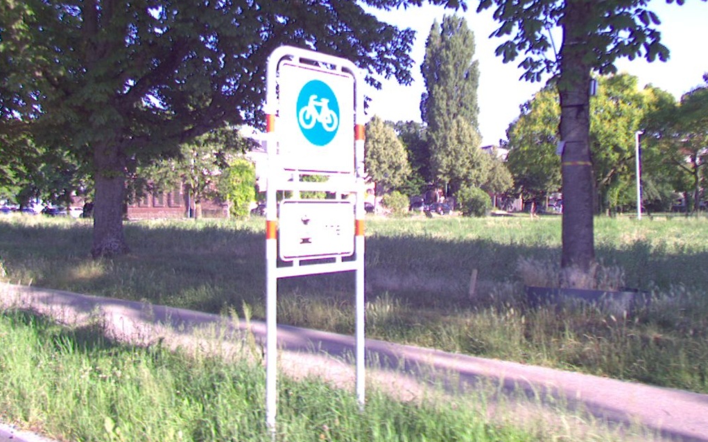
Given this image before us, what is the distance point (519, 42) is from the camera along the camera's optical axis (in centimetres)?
827

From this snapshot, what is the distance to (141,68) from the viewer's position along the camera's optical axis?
12.3 m

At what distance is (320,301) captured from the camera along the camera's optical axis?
9.44 metres

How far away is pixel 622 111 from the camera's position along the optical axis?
3609 centimetres

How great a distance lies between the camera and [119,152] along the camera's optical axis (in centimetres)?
1402

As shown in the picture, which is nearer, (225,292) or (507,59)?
(507,59)

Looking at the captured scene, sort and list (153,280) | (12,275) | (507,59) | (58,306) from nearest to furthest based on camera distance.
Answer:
(507,59) → (58,306) → (153,280) → (12,275)

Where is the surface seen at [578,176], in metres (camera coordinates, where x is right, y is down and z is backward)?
(2.48, -0.49, -7.74)

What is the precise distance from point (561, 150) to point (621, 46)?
1.31 metres

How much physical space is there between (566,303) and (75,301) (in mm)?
7146

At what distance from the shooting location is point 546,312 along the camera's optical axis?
754cm

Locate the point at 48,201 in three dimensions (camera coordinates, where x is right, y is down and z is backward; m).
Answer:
(-28.37, -1.76, -63.21)

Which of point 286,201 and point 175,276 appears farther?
point 286,201

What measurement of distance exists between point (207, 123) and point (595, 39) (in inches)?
346

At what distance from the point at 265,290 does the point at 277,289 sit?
193 mm

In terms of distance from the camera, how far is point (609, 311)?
715 centimetres

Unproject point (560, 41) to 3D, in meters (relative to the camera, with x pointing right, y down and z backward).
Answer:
(2.32, -1.97, -7.82)

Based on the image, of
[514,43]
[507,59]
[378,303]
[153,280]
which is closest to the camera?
[514,43]

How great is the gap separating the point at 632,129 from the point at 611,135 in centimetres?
137

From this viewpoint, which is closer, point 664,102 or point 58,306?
point 58,306

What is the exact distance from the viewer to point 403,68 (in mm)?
14483

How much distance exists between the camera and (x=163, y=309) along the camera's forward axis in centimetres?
948

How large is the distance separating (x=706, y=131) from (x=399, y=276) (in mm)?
27787
